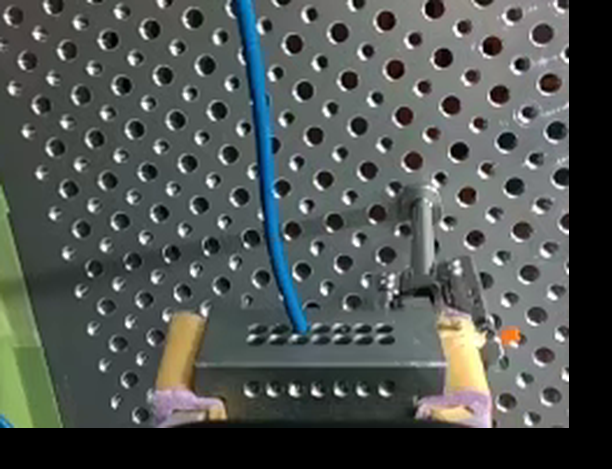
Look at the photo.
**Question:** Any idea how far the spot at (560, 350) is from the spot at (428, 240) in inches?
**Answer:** Approximately 4.6in

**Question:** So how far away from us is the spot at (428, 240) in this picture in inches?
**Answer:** Approximately 9.4in

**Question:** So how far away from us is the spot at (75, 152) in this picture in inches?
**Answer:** Approximately 13.0in

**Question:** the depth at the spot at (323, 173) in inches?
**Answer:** Approximately 12.5in

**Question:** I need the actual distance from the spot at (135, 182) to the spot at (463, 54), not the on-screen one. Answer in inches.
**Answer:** Approximately 6.2in

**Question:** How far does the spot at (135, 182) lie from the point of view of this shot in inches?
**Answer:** Approximately 13.0in

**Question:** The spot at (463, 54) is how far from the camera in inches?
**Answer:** Approximately 11.4in

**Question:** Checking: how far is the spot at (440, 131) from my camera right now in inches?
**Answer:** Approximately 11.8in

